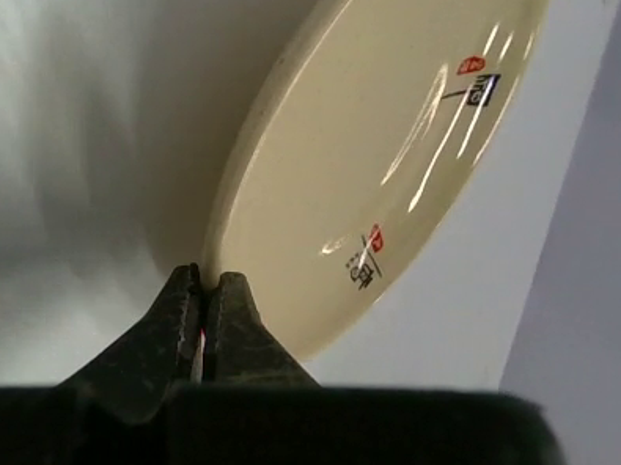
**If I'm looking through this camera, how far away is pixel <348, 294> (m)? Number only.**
0.225

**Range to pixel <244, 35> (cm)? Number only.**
15.6

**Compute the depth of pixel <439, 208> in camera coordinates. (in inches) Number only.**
9.6

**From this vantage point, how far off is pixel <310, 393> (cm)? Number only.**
3.5

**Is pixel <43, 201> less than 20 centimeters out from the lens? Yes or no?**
Yes.

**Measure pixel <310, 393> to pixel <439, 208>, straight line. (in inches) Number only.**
8.5

